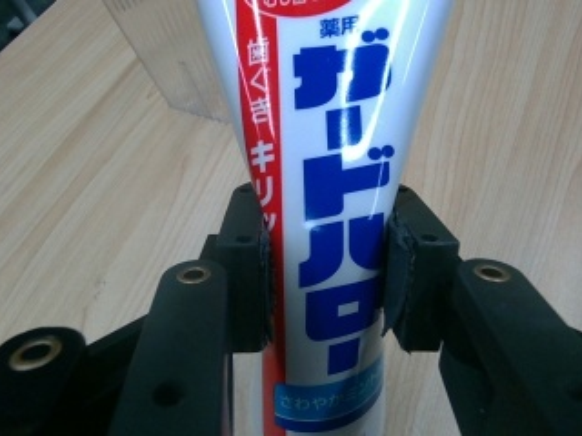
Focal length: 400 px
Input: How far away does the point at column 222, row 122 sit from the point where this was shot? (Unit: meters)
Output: 0.281 meters
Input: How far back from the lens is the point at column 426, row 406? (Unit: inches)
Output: 6.9 inches
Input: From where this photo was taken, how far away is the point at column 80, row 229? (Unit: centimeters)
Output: 25.2 centimeters
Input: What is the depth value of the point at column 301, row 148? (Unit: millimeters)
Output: 82 millimeters
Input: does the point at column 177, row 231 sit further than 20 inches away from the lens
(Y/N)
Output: N
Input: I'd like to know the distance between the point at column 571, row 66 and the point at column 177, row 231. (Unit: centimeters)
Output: 28.3 centimeters
